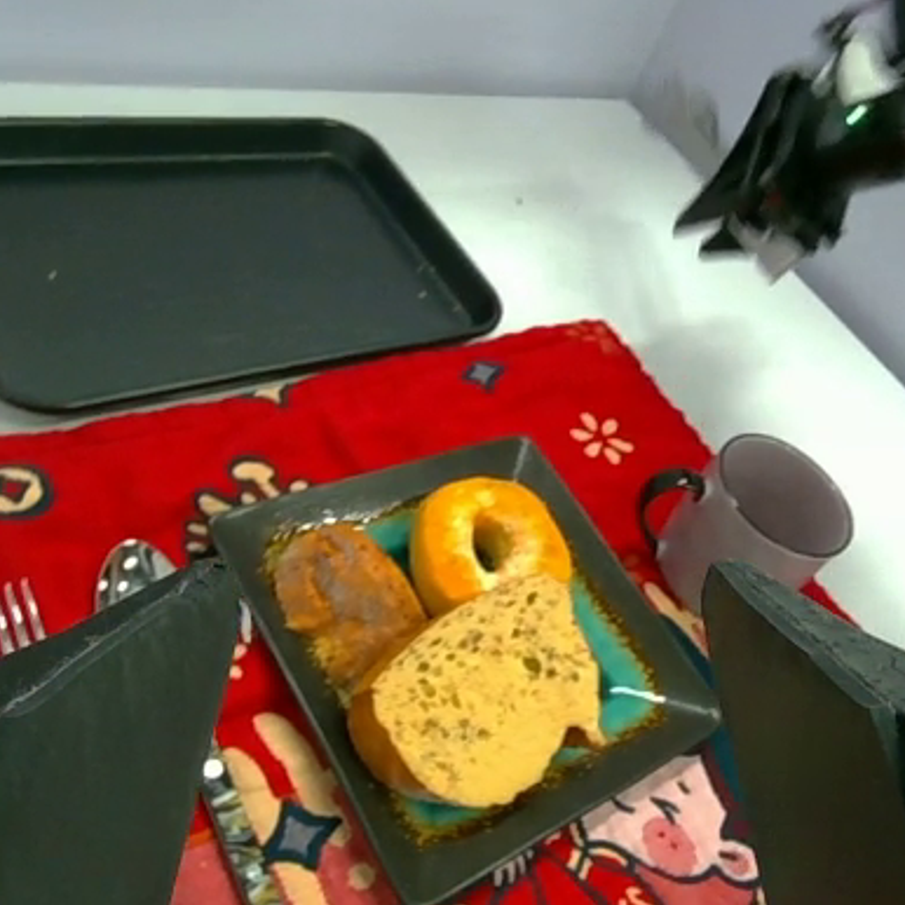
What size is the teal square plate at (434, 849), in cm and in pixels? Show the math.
Actual size ≈ 20.4 cm
Opposite edges: (384, 469), (570, 822)
Size in the image = √((570 - 384)² + (822 - 469)²) = 399 px
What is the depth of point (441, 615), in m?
0.41
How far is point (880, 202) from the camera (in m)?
0.85
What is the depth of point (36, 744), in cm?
8.5
